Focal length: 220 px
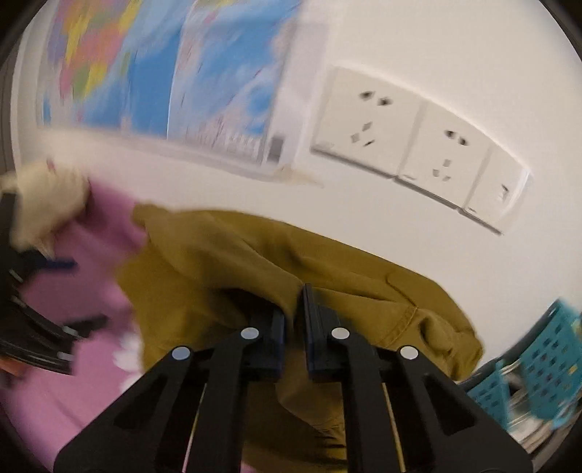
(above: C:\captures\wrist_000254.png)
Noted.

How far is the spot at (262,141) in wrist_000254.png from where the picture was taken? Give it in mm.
193 millimeters.
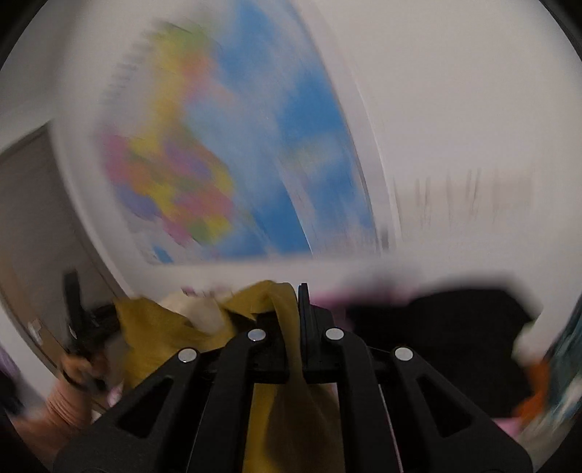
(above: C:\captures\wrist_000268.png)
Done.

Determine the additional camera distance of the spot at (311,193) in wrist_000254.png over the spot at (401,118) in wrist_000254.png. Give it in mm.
By about 64 millimeters.
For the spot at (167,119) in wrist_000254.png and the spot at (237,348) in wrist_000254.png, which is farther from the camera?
Farther: the spot at (167,119) in wrist_000254.png
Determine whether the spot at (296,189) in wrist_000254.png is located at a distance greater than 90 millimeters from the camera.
yes
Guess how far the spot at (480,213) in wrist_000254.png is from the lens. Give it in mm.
Somewhere near 164 millimeters.
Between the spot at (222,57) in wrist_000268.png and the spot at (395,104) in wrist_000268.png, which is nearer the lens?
The nearer one is the spot at (395,104) in wrist_000268.png.
